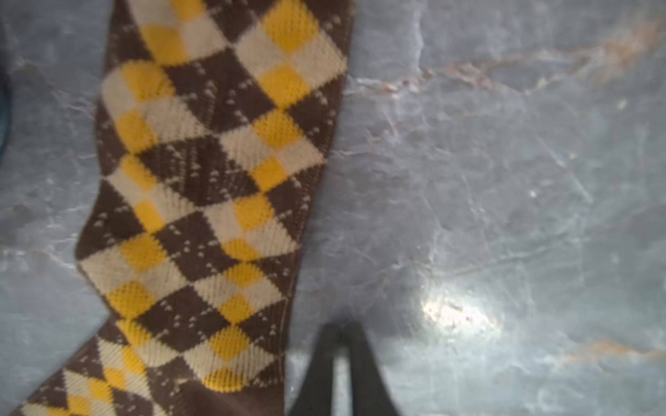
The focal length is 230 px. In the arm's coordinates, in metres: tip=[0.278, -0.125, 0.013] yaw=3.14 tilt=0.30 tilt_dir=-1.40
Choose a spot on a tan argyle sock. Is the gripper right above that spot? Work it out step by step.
Tan argyle sock: at (225, 77)
Going straight down, the gripper lands at: (336, 332)
Offset right in the image ≈ -0.034 m
Offset up in the image ≈ 0.092 m
Image right, in the arm's axes = (cos(yaw), sin(yaw)) = (cos(3.14), sin(3.14)) = (-1.000, 0.002)
Image up, in the arm's axes = (-sin(yaw), cos(yaw)) = (-0.002, -1.000)
Move = offset right × image right + offset up × image up = -0.034 × (-1.000, 0.002) + 0.092 × (-0.002, -1.000) = (0.034, -0.092) m
New position = tip + move = (0.278, -0.125) + (0.034, -0.092) = (0.312, -0.217) m
Distance to move = √(0.034² + (-0.092)²) = 0.098 m
Lined up (within 0.02 m)? 0.098 ≥ 0.02, so no
